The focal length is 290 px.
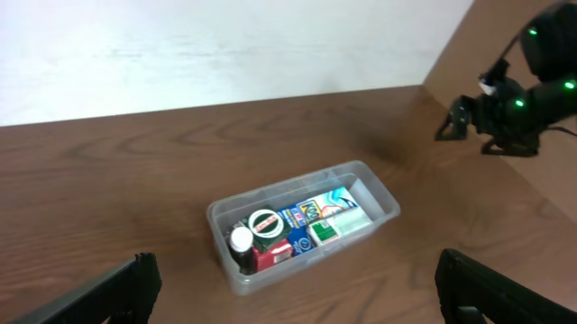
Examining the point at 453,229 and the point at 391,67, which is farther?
the point at 391,67

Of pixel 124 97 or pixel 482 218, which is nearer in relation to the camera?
pixel 124 97

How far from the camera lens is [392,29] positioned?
802 millimetres

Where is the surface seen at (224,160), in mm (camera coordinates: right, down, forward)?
(-142, -5, 629)

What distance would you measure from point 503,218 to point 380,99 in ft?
1.548

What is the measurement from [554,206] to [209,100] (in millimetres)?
962

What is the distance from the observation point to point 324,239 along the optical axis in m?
0.494

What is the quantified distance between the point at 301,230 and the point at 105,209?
34.0 cm

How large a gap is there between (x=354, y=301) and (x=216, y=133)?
17.66 inches

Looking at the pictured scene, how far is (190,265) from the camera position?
0.472m

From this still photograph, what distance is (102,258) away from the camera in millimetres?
447

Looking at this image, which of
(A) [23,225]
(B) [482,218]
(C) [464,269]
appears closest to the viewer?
(C) [464,269]

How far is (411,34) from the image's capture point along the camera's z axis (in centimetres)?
84.9

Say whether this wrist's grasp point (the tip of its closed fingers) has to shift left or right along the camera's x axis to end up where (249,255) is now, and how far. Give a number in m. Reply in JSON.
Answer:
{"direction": "left", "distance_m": 0.064}

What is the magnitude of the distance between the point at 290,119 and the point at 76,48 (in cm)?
46.5

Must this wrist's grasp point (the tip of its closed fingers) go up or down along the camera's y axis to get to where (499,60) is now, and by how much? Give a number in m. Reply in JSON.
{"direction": "up", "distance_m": 0.196}

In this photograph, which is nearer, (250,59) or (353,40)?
(250,59)

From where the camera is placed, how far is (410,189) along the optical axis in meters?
0.702

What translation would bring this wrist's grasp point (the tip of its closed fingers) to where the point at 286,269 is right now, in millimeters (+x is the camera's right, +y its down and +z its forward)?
(-7, 135, 366)

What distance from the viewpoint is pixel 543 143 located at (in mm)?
795

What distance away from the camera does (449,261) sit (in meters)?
0.088

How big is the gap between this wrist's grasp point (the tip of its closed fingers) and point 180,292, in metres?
0.417

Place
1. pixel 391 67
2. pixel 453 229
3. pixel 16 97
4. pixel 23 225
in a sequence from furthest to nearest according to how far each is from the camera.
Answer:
1. pixel 391 67
2. pixel 453 229
3. pixel 16 97
4. pixel 23 225

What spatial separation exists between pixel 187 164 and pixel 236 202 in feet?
0.634

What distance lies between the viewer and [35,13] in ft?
1.486

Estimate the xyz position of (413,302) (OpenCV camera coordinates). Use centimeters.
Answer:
(21.7, 24.9, 51.6)

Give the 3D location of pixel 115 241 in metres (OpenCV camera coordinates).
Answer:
(-0.282, 0.127, 0.467)
